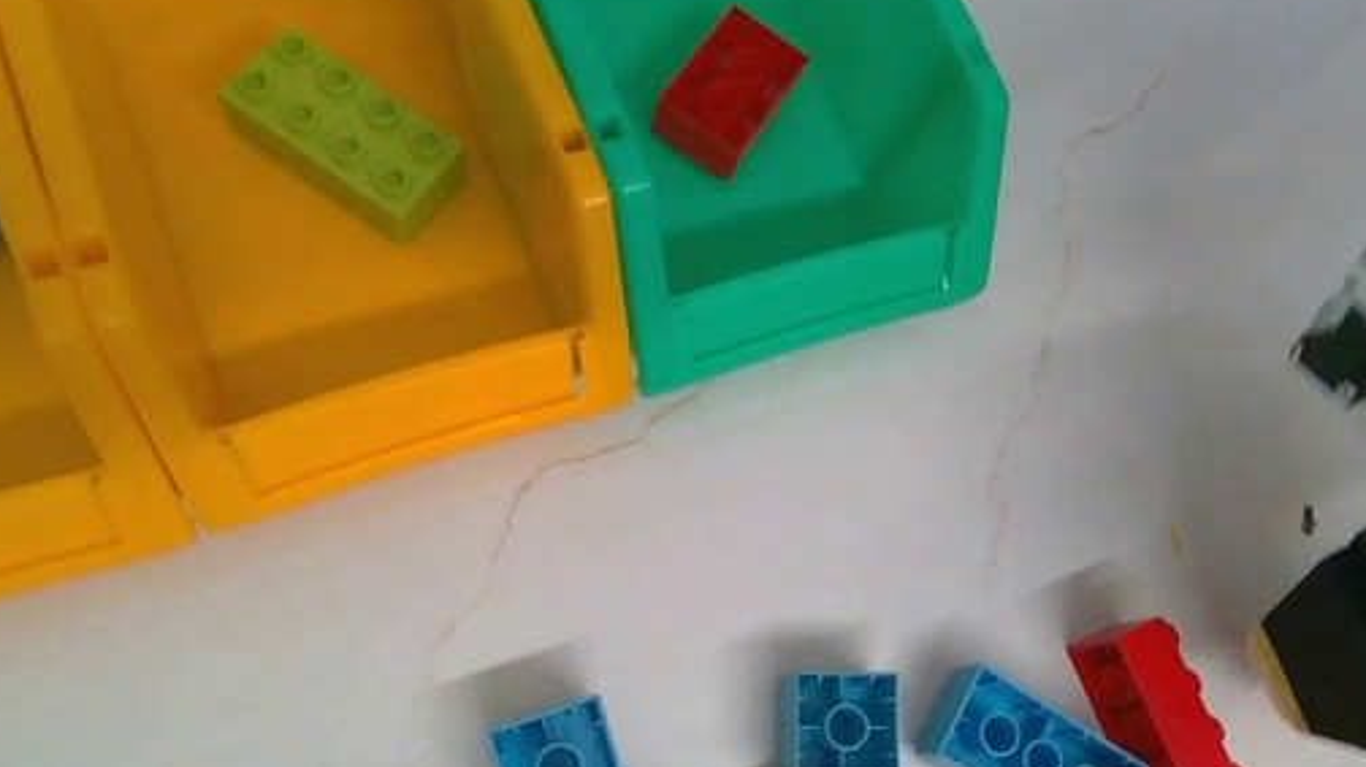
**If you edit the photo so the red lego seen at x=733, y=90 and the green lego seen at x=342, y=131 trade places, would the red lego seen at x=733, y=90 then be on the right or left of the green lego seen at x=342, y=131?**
left

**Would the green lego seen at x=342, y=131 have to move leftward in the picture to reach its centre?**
no

